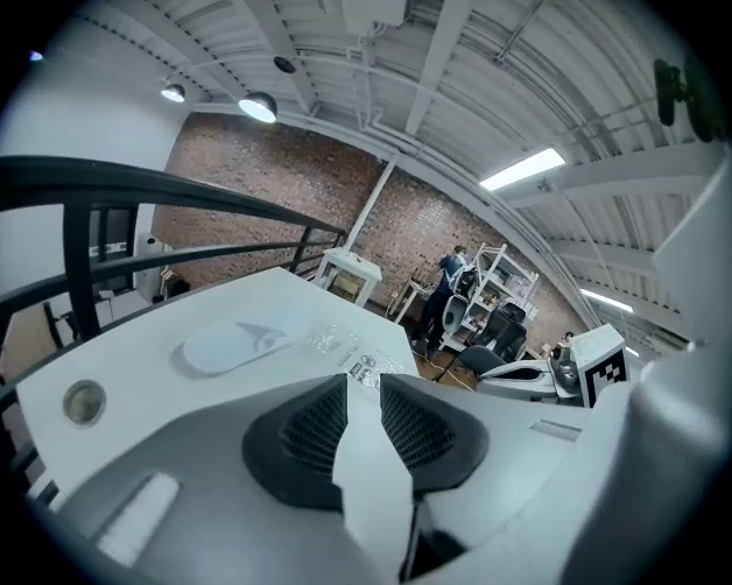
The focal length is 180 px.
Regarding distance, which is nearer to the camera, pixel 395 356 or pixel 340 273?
pixel 395 356

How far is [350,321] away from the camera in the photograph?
0.60 meters

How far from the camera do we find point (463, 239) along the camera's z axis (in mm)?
2896

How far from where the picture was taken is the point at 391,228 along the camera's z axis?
291.8cm

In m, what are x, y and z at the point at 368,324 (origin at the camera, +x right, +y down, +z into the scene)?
(0.011, 0.119, 0.643)

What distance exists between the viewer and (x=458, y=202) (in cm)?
270.2

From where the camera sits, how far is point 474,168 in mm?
2349

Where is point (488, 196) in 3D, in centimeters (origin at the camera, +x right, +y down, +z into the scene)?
(198.8, -155.4, 229.7)

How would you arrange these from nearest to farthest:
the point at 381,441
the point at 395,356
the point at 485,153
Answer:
the point at 381,441, the point at 395,356, the point at 485,153

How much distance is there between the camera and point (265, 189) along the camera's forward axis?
2782 millimetres

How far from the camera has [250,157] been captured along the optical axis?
2600mm

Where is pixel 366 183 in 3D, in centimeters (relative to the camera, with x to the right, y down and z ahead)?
(1.2, -188.0, 274.4)

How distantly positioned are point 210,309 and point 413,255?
3027mm

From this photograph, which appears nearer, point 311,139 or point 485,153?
point 485,153

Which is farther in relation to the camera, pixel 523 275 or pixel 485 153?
pixel 523 275

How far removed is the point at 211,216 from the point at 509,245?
625.4 centimetres

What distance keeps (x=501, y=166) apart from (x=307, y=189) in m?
3.21

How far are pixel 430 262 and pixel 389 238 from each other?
2.797ft

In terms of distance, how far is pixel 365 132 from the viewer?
7.632ft

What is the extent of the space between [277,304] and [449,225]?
3.19m

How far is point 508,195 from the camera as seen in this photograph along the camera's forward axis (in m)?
2.21

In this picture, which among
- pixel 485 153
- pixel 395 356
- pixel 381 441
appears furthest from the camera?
pixel 485 153

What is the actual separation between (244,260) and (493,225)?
4889mm
